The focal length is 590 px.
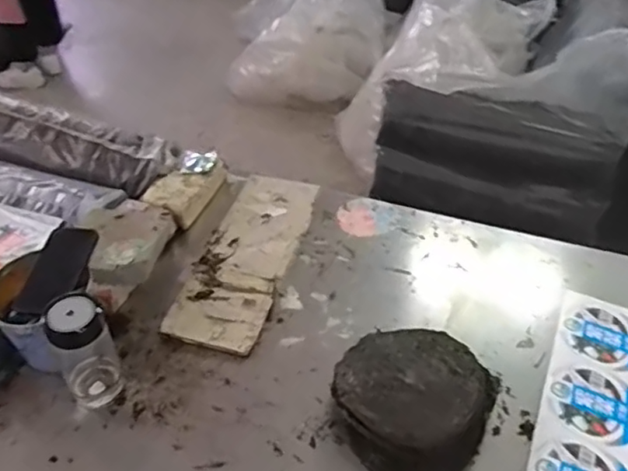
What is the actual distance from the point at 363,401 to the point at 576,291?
489 mm

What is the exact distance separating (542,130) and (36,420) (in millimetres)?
1455

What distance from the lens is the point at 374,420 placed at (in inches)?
31.49

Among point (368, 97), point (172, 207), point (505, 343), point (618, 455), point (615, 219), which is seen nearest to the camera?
point (618, 455)

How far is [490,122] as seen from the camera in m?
1.726

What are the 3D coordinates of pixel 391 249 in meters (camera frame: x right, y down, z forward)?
(0.146, 0.027, 1.132)

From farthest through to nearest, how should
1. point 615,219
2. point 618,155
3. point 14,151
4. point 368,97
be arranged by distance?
point 368,97, point 615,219, point 618,155, point 14,151

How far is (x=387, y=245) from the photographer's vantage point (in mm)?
1140

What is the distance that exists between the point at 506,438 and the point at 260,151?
164.9 centimetres

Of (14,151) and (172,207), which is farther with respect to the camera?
(14,151)

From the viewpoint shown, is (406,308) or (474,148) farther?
(474,148)

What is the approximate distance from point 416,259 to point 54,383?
655 millimetres

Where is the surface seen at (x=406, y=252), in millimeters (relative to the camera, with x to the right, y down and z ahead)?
(175, 33, 1126)

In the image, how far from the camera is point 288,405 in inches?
34.99

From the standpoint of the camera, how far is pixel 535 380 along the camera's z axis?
928 mm

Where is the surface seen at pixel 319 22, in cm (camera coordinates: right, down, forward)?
(2.1, -91.4, 255.1)

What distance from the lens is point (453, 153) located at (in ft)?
5.877

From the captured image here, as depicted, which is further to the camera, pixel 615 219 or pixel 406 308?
pixel 615 219

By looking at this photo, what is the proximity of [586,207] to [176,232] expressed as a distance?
3.973ft

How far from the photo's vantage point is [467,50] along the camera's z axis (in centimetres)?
166.6

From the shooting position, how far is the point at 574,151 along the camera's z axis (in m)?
1.686

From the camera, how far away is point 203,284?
103.5 centimetres

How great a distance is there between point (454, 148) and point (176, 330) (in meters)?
1.115
